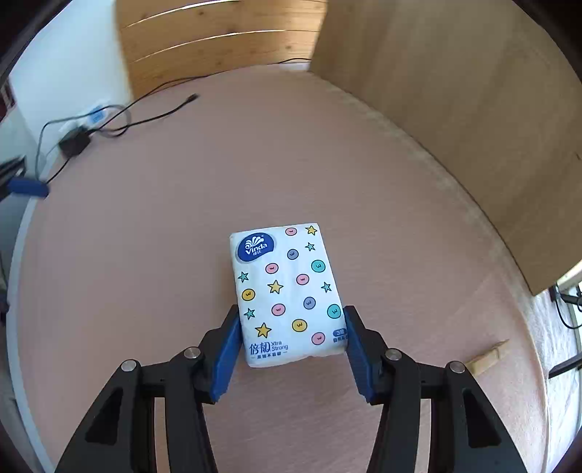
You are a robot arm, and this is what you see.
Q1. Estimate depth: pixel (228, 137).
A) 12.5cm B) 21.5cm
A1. B

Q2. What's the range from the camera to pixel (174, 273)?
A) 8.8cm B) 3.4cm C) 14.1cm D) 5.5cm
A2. C

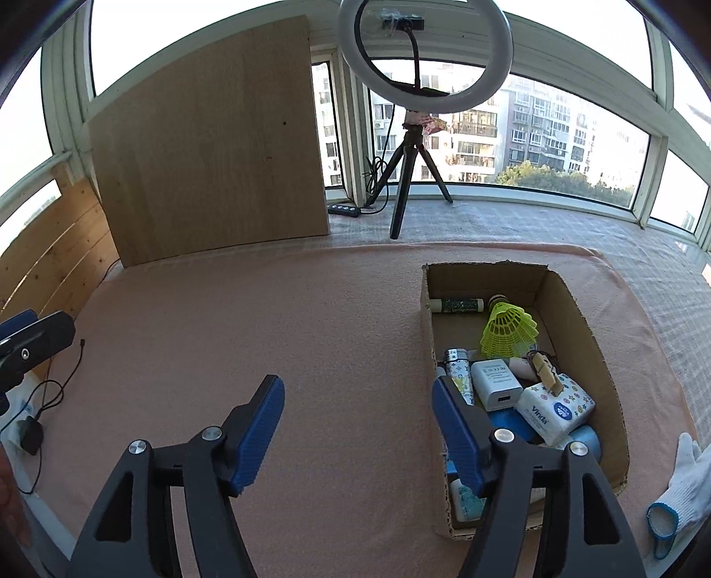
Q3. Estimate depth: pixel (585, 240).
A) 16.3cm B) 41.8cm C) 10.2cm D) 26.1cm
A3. B

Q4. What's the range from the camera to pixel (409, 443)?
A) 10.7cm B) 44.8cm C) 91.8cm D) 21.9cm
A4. D

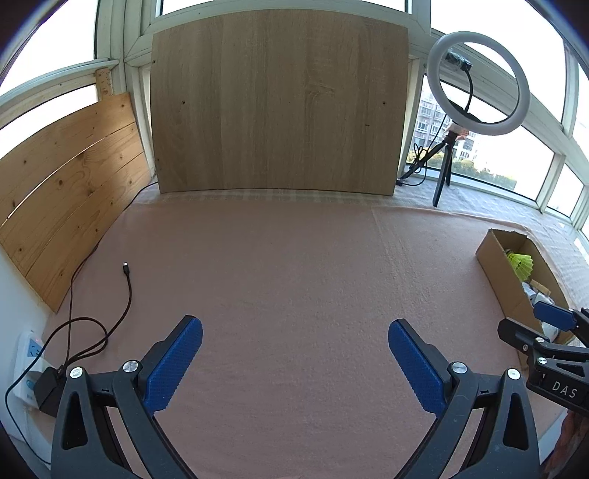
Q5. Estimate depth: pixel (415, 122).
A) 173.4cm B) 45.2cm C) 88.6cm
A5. B

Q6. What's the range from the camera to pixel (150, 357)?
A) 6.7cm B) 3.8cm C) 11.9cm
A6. A

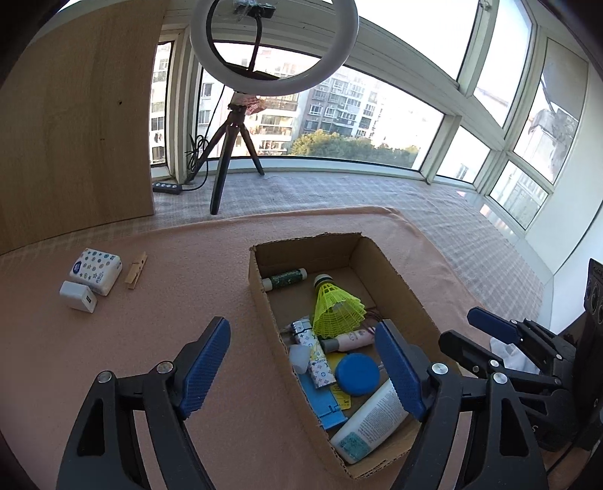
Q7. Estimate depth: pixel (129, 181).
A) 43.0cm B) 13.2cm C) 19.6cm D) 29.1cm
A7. D

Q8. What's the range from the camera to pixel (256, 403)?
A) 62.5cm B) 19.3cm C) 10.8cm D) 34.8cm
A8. B

